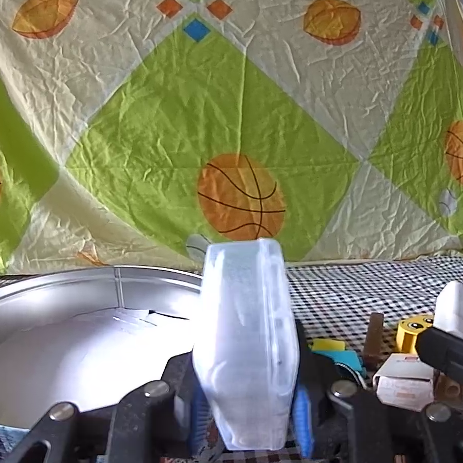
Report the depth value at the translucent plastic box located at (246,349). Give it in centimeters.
7.6

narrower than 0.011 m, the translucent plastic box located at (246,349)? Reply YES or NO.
NO

